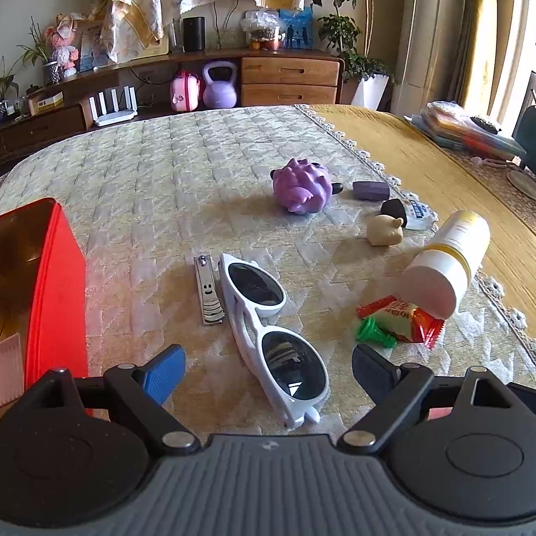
Determine whether the purple spiky toy is wider than 3 cm. (yes/no)
Yes.
distance camera the red snack packet seen at (411, 324)
Use centimeters. Round it.
Approximately 17 cm.
